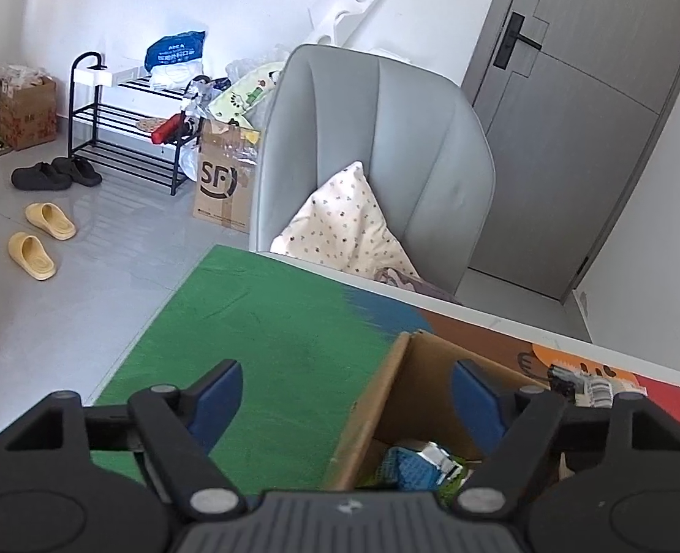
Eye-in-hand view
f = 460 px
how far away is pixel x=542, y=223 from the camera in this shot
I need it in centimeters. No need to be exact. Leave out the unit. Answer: 183
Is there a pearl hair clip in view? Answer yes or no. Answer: No
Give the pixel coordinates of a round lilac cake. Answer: Not in the image
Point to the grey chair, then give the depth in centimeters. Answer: x=374, y=168, 81 cm
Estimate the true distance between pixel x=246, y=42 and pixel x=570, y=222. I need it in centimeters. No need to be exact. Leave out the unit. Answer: 156
